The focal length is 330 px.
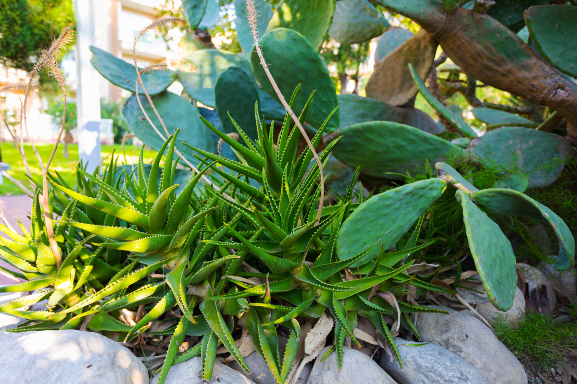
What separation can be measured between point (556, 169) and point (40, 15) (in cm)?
786

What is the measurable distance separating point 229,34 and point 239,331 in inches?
180

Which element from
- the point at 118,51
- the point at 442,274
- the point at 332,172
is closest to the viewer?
the point at 442,274

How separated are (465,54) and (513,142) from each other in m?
0.46

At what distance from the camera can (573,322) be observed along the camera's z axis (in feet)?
4.10

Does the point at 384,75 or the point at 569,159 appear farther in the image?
the point at 384,75

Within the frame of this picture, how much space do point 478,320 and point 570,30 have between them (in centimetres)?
121

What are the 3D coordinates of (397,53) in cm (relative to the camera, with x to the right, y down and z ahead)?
(63, -80, 193)

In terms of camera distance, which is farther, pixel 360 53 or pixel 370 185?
pixel 360 53

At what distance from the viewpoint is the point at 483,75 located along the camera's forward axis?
5.08 feet

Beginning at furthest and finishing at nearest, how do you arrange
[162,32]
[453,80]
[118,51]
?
[118,51], [162,32], [453,80]

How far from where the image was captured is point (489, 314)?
1.23 m

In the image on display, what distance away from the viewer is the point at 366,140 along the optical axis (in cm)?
134

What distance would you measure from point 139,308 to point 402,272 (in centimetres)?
83

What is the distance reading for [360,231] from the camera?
952mm

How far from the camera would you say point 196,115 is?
185 centimetres

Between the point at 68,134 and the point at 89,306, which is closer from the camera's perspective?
the point at 89,306

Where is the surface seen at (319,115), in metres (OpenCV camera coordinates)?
(0.13, -0.32, 1.42)

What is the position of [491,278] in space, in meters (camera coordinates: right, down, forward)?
(0.51, 0.22, 0.84)

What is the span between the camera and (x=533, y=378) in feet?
3.49

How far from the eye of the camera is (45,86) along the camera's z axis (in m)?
7.96

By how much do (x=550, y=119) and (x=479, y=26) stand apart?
608 millimetres

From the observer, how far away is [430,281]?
1.12 metres
